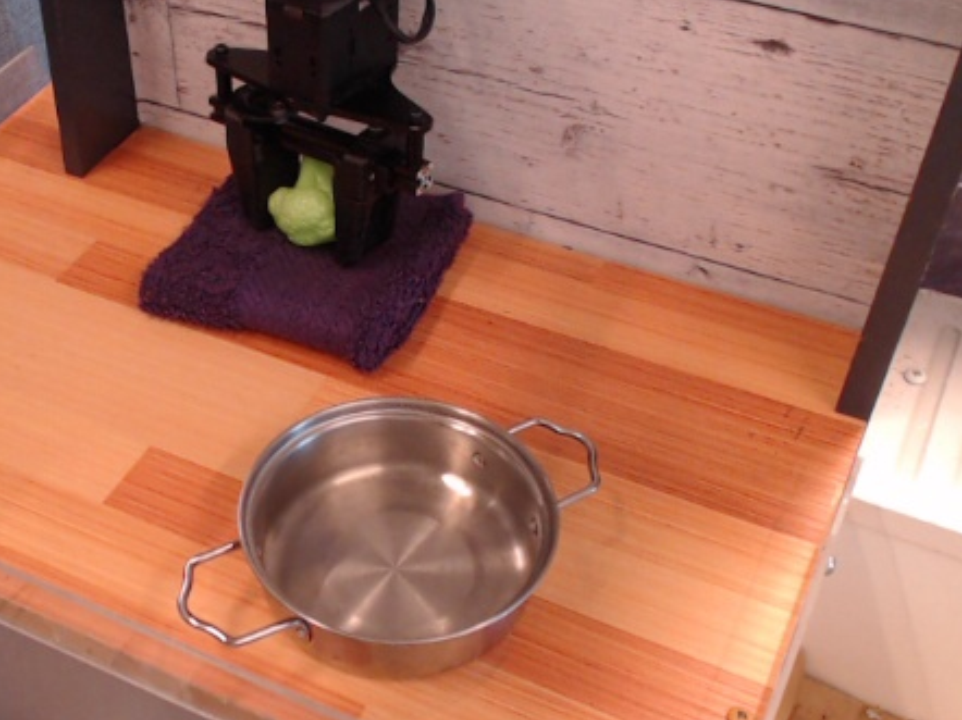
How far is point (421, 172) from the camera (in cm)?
48.4
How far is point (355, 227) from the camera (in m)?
0.501
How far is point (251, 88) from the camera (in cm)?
51.7
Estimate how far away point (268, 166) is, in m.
0.529
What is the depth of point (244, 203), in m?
0.535
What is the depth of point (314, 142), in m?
0.504
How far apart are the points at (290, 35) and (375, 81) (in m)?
0.040
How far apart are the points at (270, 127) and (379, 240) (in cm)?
6.1
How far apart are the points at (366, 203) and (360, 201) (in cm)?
0.3
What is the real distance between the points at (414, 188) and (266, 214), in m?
0.080
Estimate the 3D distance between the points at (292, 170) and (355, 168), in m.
0.065
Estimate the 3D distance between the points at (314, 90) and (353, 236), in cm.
5.7
